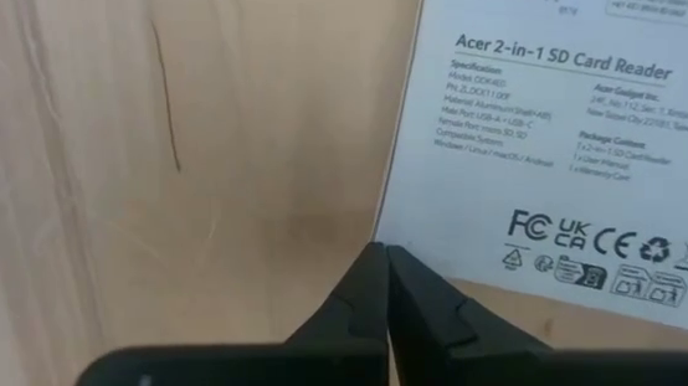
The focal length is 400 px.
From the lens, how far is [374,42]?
4.00 inches

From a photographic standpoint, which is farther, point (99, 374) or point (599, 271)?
point (599, 271)

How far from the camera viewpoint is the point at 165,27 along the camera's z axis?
9.4 cm

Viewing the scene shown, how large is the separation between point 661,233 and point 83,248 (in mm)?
141

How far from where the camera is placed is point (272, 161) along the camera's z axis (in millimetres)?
105

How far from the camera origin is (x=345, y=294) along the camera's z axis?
0.246ft

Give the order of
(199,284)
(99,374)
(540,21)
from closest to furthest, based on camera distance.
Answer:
(99,374) < (540,21) < (199,284)

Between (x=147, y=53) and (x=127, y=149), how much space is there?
2.3 cm

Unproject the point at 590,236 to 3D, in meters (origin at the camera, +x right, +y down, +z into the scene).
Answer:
(0.058, 0.010, 0.094)

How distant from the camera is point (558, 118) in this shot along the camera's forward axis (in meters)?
0.090

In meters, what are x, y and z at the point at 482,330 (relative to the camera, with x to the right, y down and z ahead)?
(0.022, 0.022, 0.064)

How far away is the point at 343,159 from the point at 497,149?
0.038 metres

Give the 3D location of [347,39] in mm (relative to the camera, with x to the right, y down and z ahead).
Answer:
(1, -38, 100)

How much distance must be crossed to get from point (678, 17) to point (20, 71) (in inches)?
5.66

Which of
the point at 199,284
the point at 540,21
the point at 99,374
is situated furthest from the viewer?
the point at 199,284

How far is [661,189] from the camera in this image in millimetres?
91

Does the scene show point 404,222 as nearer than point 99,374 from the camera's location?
No

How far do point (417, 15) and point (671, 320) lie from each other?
0.316 feet

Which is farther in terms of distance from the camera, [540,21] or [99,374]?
[540,21]

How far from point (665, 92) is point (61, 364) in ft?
0.541

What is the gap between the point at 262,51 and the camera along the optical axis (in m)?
0.098

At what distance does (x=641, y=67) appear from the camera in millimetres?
86

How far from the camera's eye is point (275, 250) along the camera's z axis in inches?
4.36
